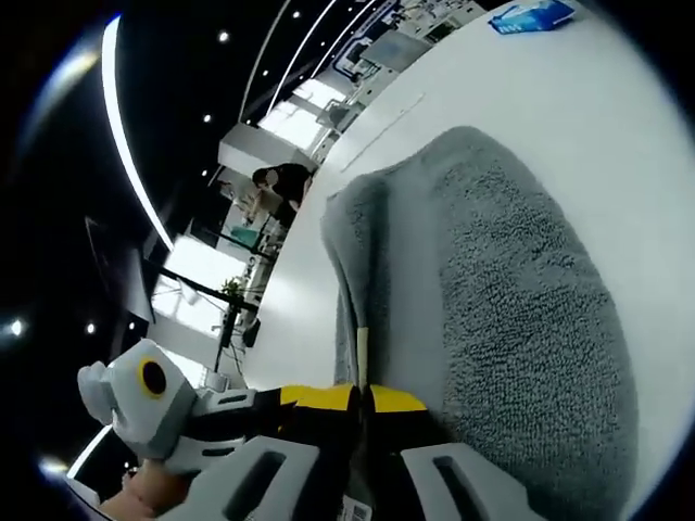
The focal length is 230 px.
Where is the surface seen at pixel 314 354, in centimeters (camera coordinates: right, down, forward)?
(-4.5, 8.3, 23.7)

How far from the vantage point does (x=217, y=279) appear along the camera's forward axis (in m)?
3.434

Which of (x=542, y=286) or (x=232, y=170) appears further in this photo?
(x=232, y=170)

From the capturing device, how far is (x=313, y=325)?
0.895 ft

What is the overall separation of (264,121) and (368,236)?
17.196ft

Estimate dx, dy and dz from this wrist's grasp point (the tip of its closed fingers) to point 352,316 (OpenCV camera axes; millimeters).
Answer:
(-14, -30, 19)

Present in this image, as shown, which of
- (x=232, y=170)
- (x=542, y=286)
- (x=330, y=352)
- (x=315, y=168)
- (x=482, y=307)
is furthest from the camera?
(x=232, y=170)

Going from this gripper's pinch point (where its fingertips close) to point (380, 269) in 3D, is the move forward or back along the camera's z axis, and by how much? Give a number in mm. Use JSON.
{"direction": "forward", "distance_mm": 33}

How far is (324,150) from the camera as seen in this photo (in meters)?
2.724

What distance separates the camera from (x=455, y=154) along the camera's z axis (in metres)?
0.143

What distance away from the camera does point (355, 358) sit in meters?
0.129

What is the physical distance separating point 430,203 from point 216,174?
4.811 meters

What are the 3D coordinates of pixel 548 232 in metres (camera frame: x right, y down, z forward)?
(0.080, -0.019, 0.069)

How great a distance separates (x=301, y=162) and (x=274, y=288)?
1.905 metres

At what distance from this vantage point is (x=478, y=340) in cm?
8.1

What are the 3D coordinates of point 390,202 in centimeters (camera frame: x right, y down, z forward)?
(2.9, -6.4, 18.7)

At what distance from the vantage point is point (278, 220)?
217.2 cm

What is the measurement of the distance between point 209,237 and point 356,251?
2.022 m

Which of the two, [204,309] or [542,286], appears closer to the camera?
[542,286]

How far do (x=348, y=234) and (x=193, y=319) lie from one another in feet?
13.290

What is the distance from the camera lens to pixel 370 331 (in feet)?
0.469

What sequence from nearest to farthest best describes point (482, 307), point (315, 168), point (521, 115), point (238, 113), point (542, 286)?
point (542, 286) → point (482, 307) → point (521, 115) → point (315, 168) → point (238, 113)

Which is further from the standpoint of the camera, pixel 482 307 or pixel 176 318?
pixel 176 318

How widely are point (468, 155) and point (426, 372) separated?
0.142m

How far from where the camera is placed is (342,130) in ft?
7.913

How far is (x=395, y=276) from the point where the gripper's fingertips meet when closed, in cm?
6.2

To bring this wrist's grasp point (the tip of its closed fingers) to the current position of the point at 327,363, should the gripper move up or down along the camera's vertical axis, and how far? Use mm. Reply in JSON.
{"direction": "down", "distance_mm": 25}
